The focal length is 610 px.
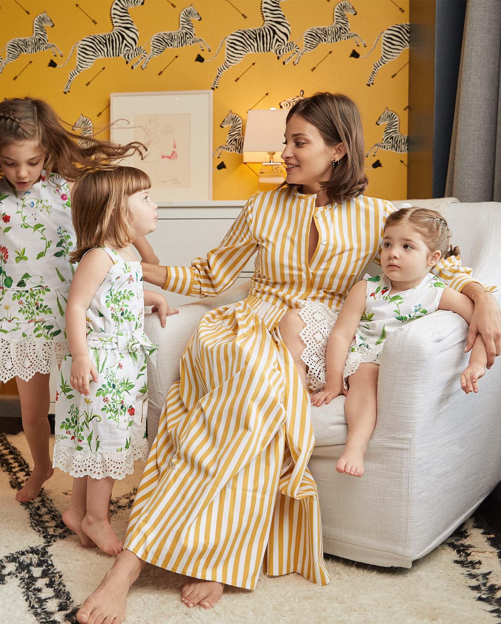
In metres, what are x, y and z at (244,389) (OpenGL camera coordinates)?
(-0.01, -0.16, -1.24)

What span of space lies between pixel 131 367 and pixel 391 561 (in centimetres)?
68

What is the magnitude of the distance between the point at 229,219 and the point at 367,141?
1040 mm

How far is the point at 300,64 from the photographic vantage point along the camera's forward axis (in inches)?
119

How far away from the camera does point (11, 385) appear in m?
2.70

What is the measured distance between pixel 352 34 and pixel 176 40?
2.88 ft

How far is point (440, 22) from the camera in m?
2.35

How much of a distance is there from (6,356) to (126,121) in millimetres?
1813

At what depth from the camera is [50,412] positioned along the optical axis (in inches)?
93.9

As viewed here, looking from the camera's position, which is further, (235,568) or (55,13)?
(55,13)

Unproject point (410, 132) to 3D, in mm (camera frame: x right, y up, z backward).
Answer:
(757, 849, -2898)

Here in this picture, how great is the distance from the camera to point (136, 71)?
10.2 ft

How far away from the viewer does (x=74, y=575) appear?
1254mm

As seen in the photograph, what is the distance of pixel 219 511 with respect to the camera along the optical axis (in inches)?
45.9

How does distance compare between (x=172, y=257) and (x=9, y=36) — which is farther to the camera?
(x=9, y=36)

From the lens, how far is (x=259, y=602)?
1164 mm

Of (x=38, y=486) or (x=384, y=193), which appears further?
(x=384, y=193)

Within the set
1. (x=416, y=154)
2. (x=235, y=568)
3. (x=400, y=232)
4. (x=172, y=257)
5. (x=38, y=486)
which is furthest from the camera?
(x=416, y=154)

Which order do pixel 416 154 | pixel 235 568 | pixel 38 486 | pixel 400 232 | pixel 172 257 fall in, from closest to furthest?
pixel 235 568, pixel 400 232, pixel 38 486, pixel 172 257, pixel 416 154

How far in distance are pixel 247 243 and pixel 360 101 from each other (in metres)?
1.65

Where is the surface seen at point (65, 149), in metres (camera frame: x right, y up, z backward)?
(-0.47, 0.41, -1.56)

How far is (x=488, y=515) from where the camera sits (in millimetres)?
1596

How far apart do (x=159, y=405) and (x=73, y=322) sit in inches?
12.2
